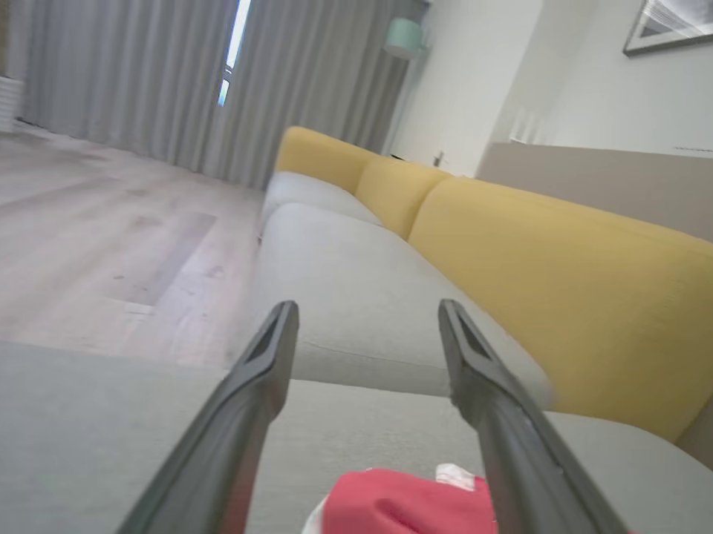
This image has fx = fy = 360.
### depth from camera for point 301,277
I need it in cm.
71 centimeters

### Depth reading at point 148,323? I need it in cm.
102 centimeters

### Say the depth of point 122,173. I need it in cm.
244 centimeters

### Can you tell me whether point 76,158 or point 347,96 is closer to the camera?
point 76,158

### i need the depth for point 633,201
I need it in cm.
101 centimeters

### I'd like to know the distance between point 633,201 and point 148,323. I need it in cm.
142 centimeters

### Along the viewing direction, how far away is point 44,52? I need it in cm.
284 centimeters

